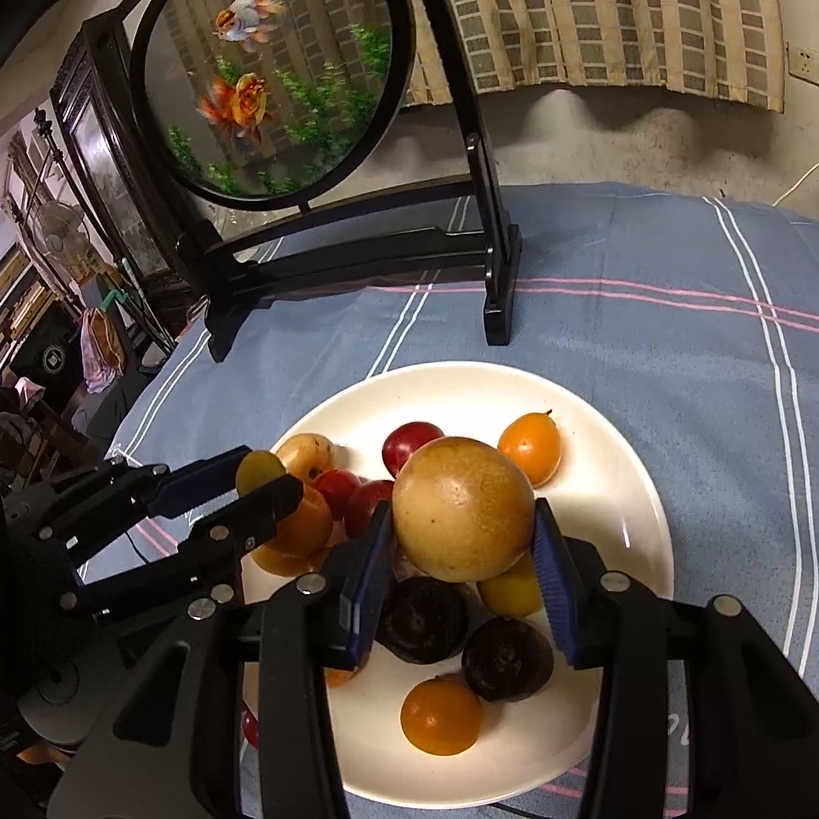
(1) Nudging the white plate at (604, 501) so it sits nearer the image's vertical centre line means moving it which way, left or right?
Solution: left
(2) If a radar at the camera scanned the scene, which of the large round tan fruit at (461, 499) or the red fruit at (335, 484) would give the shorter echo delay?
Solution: the large round tan fruit
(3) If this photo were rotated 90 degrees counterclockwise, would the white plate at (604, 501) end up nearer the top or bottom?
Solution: top
